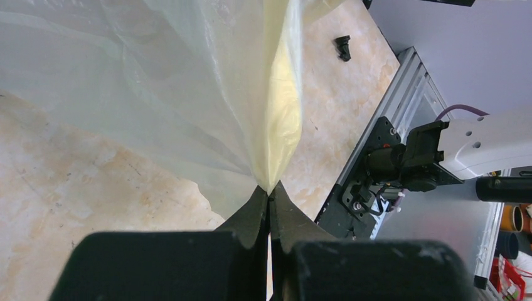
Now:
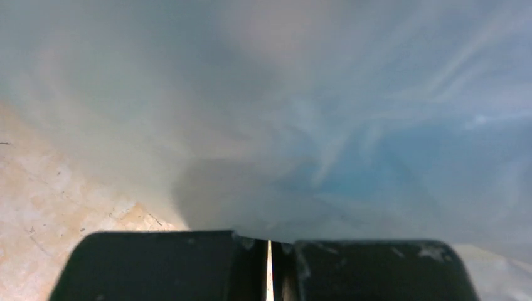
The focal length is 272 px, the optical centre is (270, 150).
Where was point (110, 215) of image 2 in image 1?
[93, 163]
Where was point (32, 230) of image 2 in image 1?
[24, 171]
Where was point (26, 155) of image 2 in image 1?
[18, 106]
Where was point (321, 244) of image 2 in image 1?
on the gripper
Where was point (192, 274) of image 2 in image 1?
on the gripper
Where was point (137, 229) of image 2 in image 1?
[118, 177]
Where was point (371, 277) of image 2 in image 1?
on the gripper
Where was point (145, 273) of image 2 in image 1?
on the gripper
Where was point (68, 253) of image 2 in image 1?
[56, 194]
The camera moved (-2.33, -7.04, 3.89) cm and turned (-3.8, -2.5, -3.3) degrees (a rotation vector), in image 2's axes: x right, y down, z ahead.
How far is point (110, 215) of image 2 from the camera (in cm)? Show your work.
Same point in image 1: (93, 163)
Lens distortion: small
Without the rotation = (93, 163) rotated by (3.8, 2.5, 3.3) degrees = (109, 135)
Shift in y = 135 - 215 = -80 px
Pixels from centre = 135 - 150 = -15 px
Depth = (focal length * move down - pixels from centre * move ahead) / shift = (272 * (-7.04) - (-15) * 3.89) / (-80) = (-1914.88 - (-58.35)) / (-80) = -1856.53 / (-80) = 23.2 cm
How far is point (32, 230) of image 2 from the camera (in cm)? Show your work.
Same point in image 1: (24, 171)
Lens distortion: small
Without the rotation = (24, 171) rotated by (3.8, 2.5, 3.3) degrees = (45, 139)
Shift in y = 139 - 230 = -91 px
Pixels from centre = 139 - 150 = -11 px
Depth = (focal length * move down - pixels from centre * move ahead) / shift = (272 * (-7.04) - (-11) * 3.89) / (-91) = (-1914.88 - (-42.79)) / (-91) = -1872.09 / (-91) = 20.6 cm
